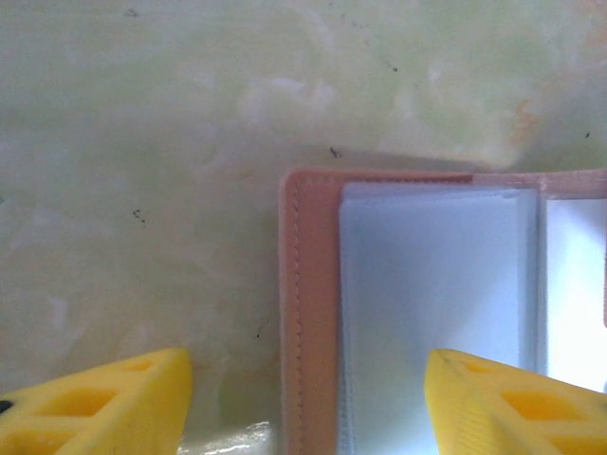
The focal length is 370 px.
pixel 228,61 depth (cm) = 9.4
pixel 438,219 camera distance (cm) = 10.4
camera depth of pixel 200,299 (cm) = 9.5
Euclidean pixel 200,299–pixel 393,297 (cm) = 5.1
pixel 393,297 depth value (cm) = 10.1
